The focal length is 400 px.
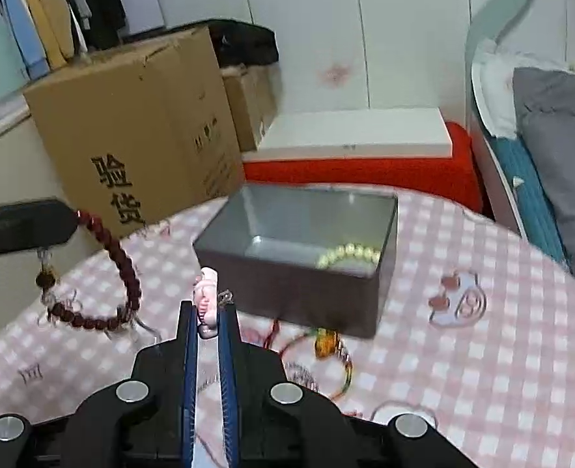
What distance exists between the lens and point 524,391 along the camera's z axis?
229mm

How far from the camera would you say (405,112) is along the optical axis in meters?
1.364

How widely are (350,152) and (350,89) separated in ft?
1.074

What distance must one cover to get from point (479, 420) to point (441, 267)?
5.72 inches

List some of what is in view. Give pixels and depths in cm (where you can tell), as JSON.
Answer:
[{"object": "cardboard box", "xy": [141, 156], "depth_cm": 90.1}, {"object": "grey metal tin", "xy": [297, 266], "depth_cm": 26.8}, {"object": "small pink charm", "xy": [206, 299], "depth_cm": 12.2}, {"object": "pale green bead bracelet", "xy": [350, 252]}]

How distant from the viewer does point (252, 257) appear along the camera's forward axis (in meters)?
0.279

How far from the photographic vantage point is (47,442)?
0.202 feet

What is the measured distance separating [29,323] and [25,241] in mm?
277

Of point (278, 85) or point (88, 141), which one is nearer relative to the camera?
point (88, 141)

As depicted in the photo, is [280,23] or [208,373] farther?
[280,23]

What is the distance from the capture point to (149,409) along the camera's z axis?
0.073 meters

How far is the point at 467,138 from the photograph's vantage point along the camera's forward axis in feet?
4.262

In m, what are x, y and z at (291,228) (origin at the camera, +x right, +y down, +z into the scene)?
(0.004, -0.005, 0.375)

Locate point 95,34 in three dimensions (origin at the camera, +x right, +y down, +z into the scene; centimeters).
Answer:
(-63.0, -68.8, 113.9)

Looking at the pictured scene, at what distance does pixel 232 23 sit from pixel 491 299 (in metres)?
1.095

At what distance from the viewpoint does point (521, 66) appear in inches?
40.29

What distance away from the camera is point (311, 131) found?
1.334 meters

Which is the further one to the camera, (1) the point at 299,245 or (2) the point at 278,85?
(2) the point at 278,85
